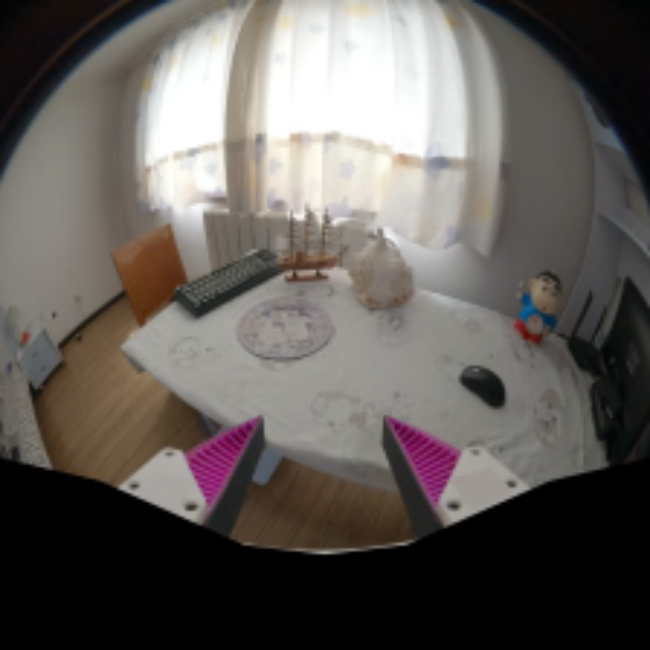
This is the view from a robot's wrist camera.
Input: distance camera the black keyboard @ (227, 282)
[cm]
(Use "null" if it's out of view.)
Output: 66.7
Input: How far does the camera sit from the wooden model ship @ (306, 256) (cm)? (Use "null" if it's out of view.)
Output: 72.4
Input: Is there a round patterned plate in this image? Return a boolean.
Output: true
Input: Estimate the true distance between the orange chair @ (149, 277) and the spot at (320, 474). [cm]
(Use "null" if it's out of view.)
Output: 120.7
